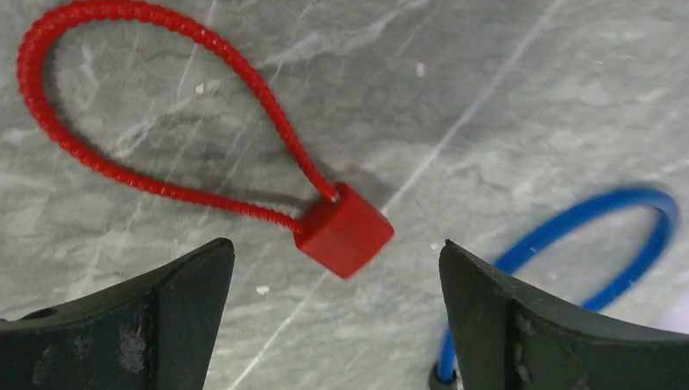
Q1. Depth of pixel column 564, row 270 from the viewer in centimetres? Leave out the unit.
A1. 28.6

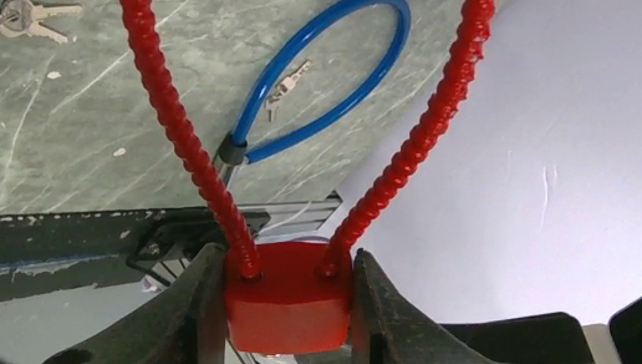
Q2. Depth of pixel column 632, row 172 from the viewer in centimetres? Leave out the unit.
A2. 67.7

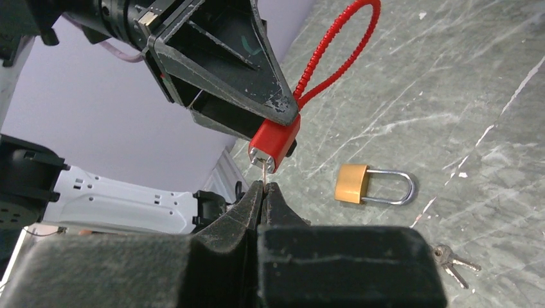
Q3. Depth of pixel column 431, row 70 from the viewer in centimetres? Leave out the unit.
A3. 38.2

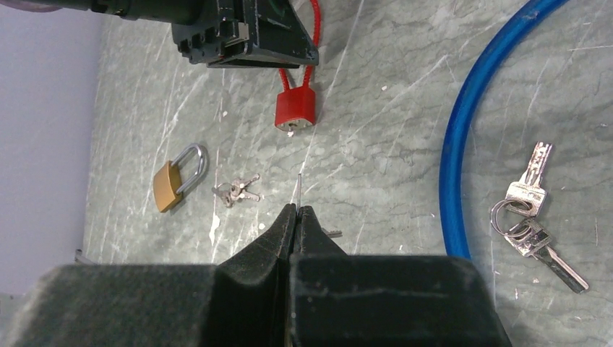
Q4. Depth of pixel column 541, row 244 from the viewer in centimetres? Leave out the unit.
A4. 16.3

